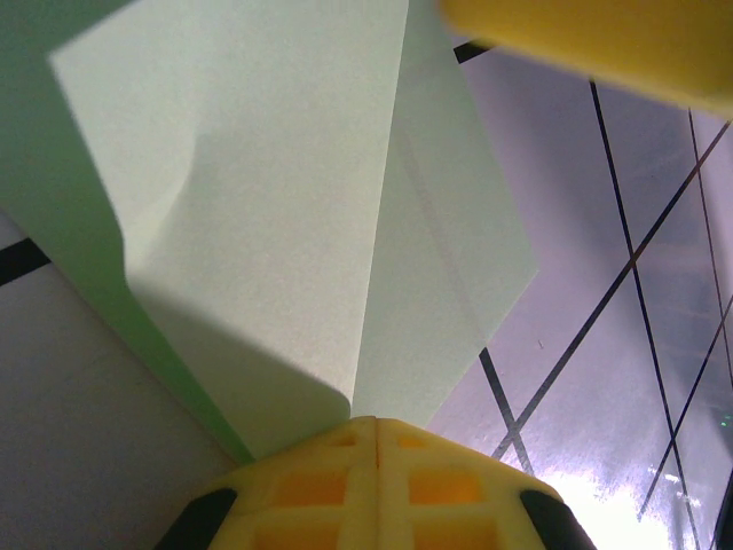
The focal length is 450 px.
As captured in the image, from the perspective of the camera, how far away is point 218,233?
75 mm

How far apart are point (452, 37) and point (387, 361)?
81 mm

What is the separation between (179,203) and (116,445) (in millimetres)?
38

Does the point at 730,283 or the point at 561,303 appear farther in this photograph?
the point at 730,283

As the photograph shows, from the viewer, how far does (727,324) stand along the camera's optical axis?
0.924 feet

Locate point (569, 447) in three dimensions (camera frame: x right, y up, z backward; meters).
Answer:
(0.070, -0.058, -0.154)

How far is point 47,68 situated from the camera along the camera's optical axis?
60mm

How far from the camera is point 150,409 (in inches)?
2.73

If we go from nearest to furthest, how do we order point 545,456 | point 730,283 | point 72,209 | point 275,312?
point 72,209
point 275,312
point 545,456
point 730,283

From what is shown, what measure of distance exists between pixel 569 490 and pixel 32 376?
0.160m

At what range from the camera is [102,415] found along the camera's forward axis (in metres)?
0.065

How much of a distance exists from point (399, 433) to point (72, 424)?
0.171ft

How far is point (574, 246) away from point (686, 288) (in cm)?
12.1

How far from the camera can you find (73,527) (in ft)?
0.208

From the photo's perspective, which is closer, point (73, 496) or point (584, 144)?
point (73, 496)

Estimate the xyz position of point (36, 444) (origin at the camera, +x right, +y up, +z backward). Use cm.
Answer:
(-4.4, -2.2, -6.0)

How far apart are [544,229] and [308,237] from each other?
0.086 m

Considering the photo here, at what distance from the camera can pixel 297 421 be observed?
0.086 metres

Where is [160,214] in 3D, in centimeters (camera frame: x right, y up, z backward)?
(-3.1, 1.0, -6.9)

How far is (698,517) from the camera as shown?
0.246 m

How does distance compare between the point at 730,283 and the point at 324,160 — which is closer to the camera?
the point at 324,160

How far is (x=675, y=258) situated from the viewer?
0.219m

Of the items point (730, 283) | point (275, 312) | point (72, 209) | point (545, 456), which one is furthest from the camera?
point (730, 283)
